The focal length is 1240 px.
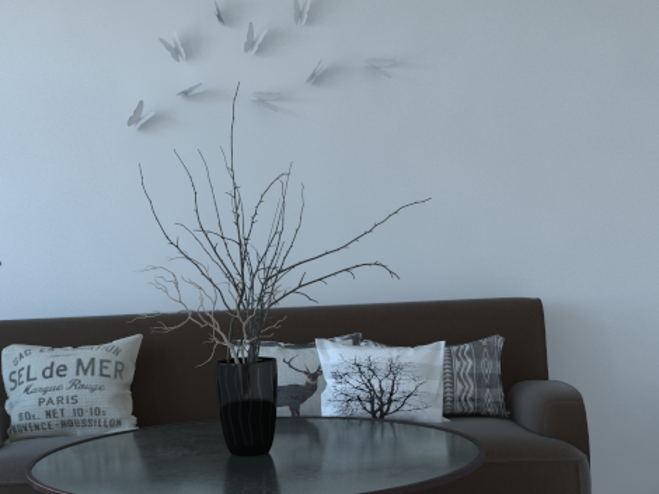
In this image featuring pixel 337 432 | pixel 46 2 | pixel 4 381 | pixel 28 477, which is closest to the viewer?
pixel 28 477

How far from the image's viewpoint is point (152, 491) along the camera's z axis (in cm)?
307

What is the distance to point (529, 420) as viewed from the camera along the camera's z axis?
4.19 meters

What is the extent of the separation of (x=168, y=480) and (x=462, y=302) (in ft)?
5.79

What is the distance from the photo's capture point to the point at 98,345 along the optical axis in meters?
4.43

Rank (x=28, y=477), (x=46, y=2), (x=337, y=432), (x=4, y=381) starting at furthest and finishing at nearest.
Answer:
(x=46, y=2) → (x=4, y=381) → (x=337, y=432) → (x=28, y=477)

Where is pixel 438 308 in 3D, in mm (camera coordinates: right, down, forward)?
(401, 228, 4633)

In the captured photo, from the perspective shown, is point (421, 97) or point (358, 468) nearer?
point (358, 468)

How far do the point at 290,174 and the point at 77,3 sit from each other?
1038mm

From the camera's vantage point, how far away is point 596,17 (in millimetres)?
4865

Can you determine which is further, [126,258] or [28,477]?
[126,258]

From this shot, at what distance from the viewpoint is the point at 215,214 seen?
15.7ft

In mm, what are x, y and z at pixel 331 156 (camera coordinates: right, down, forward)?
(6, -345, 4820)

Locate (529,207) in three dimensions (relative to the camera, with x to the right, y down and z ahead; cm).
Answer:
(77, -15, 487)

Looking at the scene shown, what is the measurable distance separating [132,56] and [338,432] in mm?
1783

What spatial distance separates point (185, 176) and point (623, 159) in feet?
5.51

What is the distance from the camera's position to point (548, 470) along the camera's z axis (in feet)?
12.9

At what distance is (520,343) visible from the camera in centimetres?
460

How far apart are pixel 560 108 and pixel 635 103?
289 millimetres

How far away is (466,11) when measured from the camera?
4838mm

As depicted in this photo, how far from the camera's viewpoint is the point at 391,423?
398 cm

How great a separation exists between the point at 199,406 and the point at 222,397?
1048mm
